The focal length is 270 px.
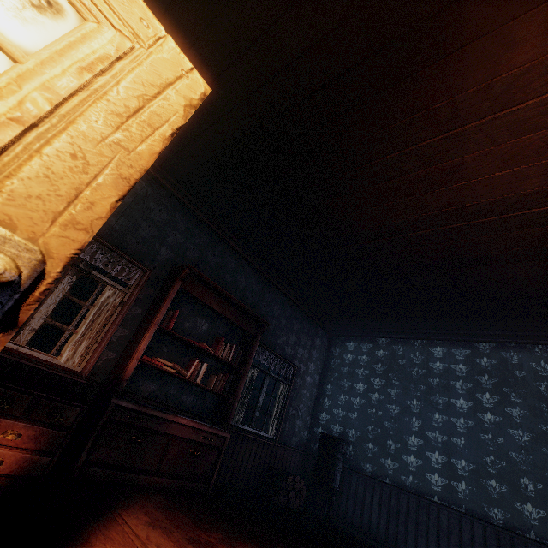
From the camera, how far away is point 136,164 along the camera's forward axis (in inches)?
37.5

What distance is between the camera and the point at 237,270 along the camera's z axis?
18.0 feet

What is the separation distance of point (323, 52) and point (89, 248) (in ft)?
11.3

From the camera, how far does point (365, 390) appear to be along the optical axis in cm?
632

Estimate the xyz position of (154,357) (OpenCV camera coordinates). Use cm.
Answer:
(-169, 118, 387)

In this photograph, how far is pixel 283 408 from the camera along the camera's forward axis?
5941mm

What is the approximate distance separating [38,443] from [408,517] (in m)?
5.59

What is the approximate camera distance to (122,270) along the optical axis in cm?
382

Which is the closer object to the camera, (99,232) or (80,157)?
(80,157)

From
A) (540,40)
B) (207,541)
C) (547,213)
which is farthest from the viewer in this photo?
(547,213)

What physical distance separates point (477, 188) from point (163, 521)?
15.4ft

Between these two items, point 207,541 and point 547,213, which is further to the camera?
point 547,213

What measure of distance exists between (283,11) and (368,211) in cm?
237

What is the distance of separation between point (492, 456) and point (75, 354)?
6.44 metres

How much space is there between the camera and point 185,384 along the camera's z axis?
4387 millimetres

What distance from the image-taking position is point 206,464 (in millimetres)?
3969

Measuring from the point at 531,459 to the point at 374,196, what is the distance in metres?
4.75

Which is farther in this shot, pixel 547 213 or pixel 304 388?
pixel 304 388

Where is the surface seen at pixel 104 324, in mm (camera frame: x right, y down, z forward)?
(-2241, 675, 3631)

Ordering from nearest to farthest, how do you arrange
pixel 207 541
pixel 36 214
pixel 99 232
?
pixel 36 214
pixel 207 541
pixel 99 232

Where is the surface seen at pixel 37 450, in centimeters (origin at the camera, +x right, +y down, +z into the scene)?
(-214, 160, 248)

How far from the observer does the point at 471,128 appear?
2.61 meters

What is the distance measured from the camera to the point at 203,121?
343 centimetres
